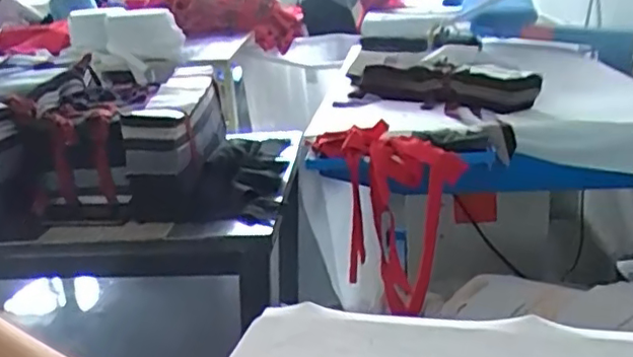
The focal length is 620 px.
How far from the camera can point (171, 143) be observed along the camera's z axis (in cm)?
100.8

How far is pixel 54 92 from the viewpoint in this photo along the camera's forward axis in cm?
111.8

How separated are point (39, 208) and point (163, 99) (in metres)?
0.281

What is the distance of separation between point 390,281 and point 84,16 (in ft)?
5.379

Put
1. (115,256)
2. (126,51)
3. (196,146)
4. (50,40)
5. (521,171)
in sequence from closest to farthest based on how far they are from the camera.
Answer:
(115,256)
(196,146)
(521,171)
(126,51)
(50,40)

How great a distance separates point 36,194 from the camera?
1.052m

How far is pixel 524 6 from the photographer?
163.5 cm

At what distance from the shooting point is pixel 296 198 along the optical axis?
1316 millimetres

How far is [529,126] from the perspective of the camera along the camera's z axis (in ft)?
4.076

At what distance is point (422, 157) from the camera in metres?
1.081

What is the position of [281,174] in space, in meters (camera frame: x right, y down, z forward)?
(-0.066, -0.007, 1.173)

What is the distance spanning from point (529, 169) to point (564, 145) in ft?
0.265

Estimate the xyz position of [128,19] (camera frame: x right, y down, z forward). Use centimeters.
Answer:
(-67.9, -57.3, 225.3)

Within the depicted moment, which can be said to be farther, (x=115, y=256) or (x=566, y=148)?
(x=566, y=148)

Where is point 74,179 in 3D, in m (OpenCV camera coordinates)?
(-0.407, 0.001, 1.051)

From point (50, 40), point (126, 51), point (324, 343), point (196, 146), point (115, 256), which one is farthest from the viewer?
point (50, 40)

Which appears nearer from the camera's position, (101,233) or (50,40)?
(101,233)

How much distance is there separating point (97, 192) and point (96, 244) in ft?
0.329

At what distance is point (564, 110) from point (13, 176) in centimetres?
105.4

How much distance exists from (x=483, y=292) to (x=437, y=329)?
666mm

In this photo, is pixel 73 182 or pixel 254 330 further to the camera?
pixel 73 182

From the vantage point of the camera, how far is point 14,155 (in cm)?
106.3

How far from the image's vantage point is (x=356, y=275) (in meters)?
1.193
